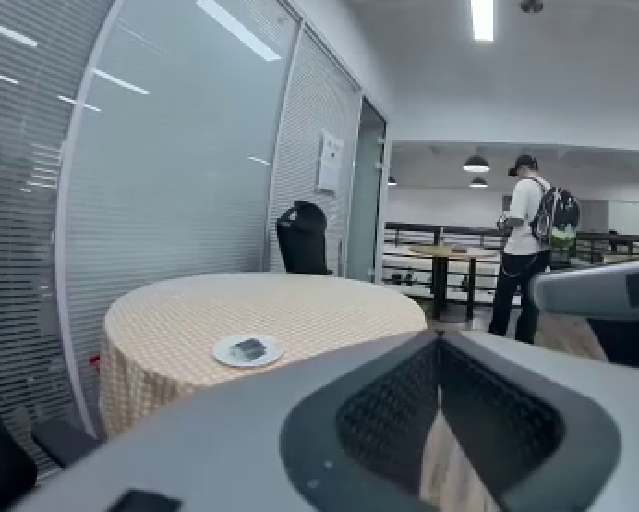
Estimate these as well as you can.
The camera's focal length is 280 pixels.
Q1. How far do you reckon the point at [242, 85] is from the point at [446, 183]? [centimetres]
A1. roughly 419.9 centimetres

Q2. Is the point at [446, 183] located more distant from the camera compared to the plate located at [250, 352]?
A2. yes

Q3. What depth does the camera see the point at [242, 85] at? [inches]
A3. roughly 54.6 inches

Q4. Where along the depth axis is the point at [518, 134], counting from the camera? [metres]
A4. roughly 2.543 metres

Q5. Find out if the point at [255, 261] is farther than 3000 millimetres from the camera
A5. no

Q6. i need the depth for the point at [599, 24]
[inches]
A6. roughly 53.6 inches

